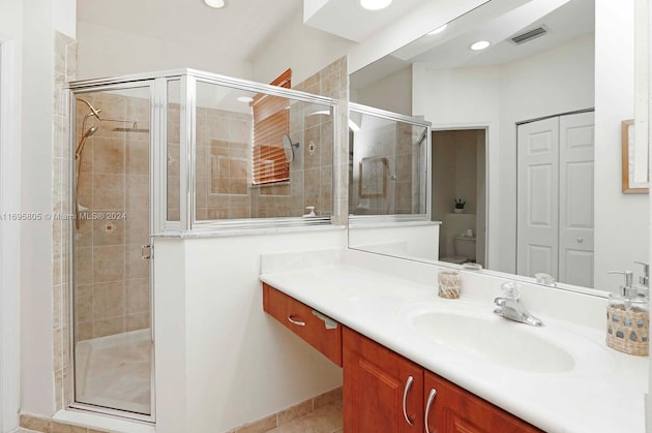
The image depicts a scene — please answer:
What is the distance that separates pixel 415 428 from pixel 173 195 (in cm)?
135

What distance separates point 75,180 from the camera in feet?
5.76

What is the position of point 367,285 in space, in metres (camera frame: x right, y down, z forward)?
(0.19, 0.31, 1.47)

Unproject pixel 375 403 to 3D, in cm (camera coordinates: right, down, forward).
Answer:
(14, 55, 95)

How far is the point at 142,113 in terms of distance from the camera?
5.44ft

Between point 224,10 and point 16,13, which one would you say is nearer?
point 16,13

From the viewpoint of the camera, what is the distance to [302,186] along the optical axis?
79.3 inches

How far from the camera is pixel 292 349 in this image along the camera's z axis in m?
1.79

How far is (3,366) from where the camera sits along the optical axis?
163 centimetres

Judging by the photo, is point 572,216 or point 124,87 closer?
point 572,216

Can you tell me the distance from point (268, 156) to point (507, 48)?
4.17 ft

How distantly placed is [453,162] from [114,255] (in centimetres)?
207

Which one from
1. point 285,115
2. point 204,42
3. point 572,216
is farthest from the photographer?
point 204,42

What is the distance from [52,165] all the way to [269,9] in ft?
5.83

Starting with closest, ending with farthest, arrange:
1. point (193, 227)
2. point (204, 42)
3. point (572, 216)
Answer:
1. point (572, 216)
2. point (193, 227)
3. point (204, 42)

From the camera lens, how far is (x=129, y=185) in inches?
75.0

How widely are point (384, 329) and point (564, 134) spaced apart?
851mm

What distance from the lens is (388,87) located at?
170cm

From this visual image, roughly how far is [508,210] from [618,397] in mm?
723

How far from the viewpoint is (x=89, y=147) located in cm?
186

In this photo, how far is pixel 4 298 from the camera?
1618mm

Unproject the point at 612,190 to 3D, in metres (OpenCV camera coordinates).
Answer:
(0.84, -0.08, 0.96)
